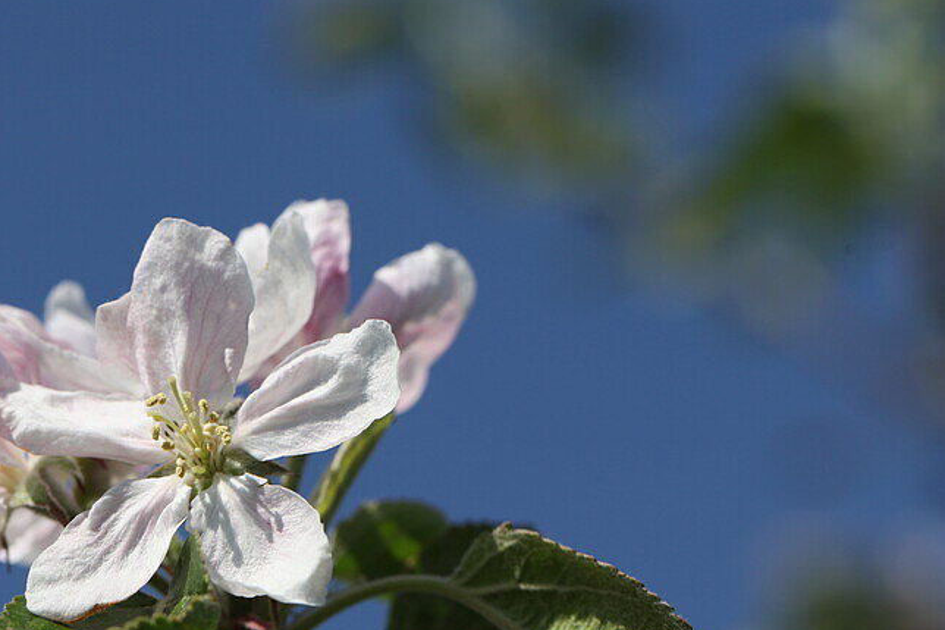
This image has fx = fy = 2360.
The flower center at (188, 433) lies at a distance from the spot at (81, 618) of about 2.4 cm.
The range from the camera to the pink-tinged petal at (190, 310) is 23.8 cm.
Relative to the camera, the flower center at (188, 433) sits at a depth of 24.2 cm.
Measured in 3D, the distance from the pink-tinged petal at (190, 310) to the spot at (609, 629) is 5.2 cm.
